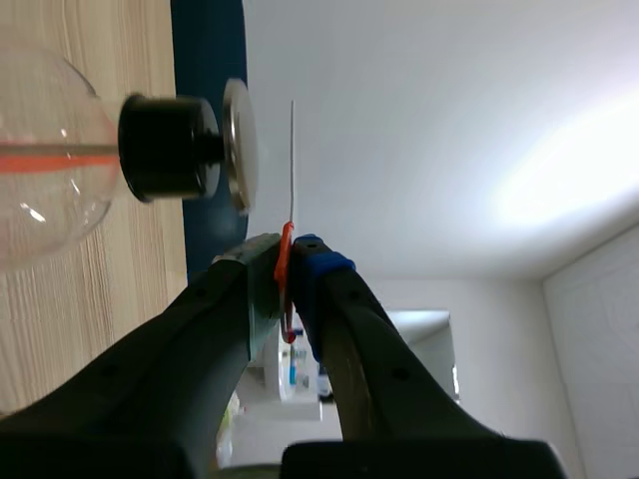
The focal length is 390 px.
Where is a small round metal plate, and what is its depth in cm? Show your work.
Location: (238, 120)
Edges: (236, 79), (243, 211)
Size in the image = √((243 − 236)² + (211 − 79)²) = 132 px
True size ≈ 4.5 cm
Depth = focal length × true size / size in the image = 390 × 4.5 / 132 = 13.3 cm
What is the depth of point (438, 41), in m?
1.00
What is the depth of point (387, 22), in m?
0.95
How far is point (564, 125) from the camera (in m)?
1.27
